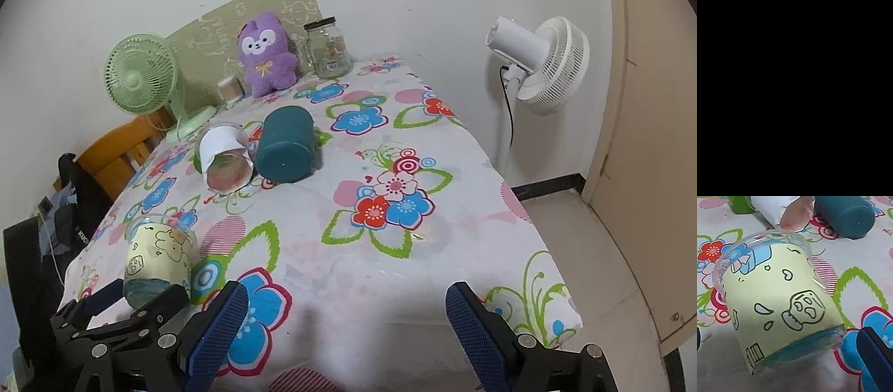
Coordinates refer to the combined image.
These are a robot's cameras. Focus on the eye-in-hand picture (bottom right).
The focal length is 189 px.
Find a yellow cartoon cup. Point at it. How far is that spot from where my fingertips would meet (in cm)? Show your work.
Where the fingertips would meet: at (776, 320), depth ≈ 13.1 cm
Yellow cartoon cup: at (778, 302), depth ≈ 9.1 cm
Ahead = object depth - fingertip depth = 9.1 - 13.1 = -4.0 cm
Right of the fingertips ≈ 0.1 cm
Down from the fingertips ≈ -1.9 cm
Distance = √(ahead² + right² + down²) = √((-4.0)² + 0.1² + (-1.9)²) = 4.4 cm
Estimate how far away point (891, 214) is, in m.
0.32
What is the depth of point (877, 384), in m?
0.08
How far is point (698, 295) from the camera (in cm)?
16.8
